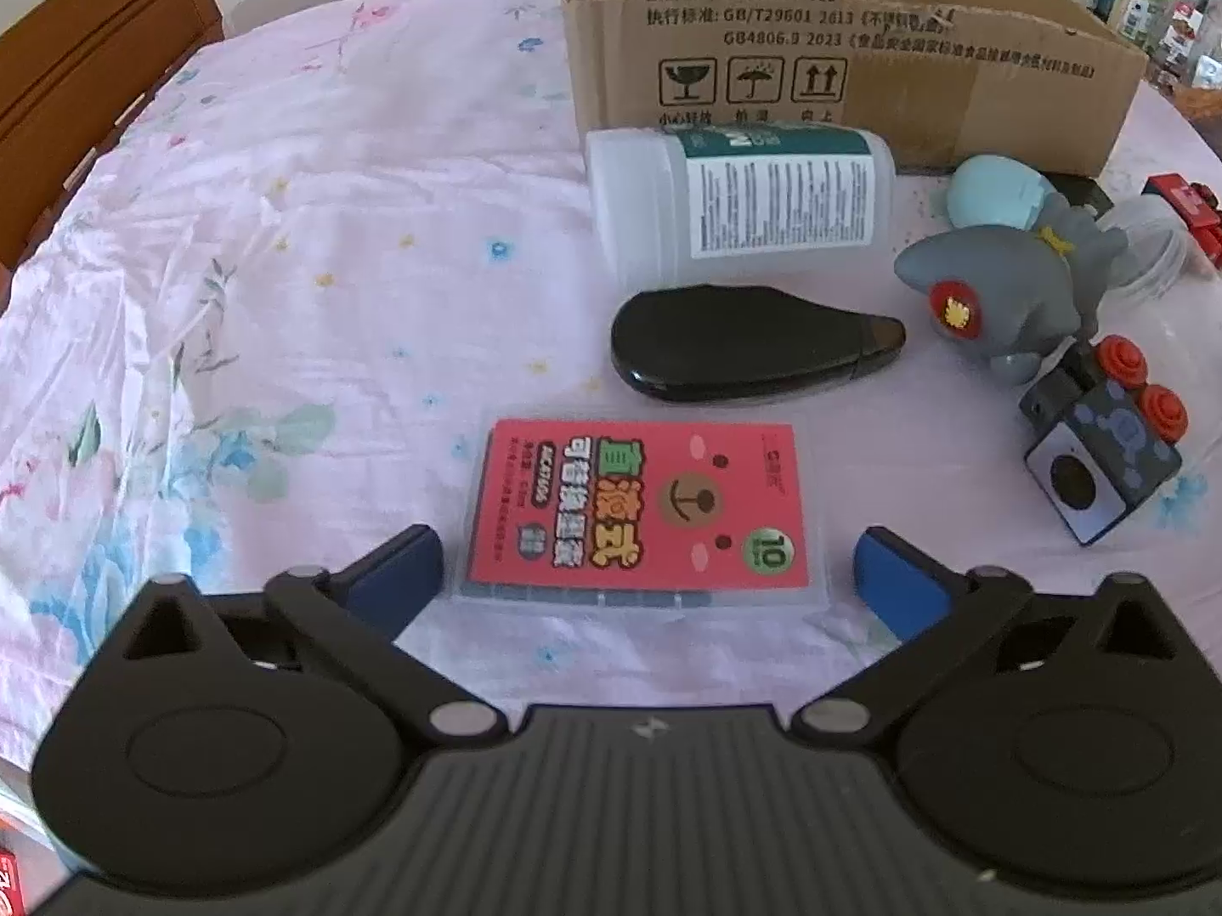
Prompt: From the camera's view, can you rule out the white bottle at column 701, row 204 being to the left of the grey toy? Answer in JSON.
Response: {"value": "no"}

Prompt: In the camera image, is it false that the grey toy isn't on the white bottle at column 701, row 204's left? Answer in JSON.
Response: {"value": "no"}

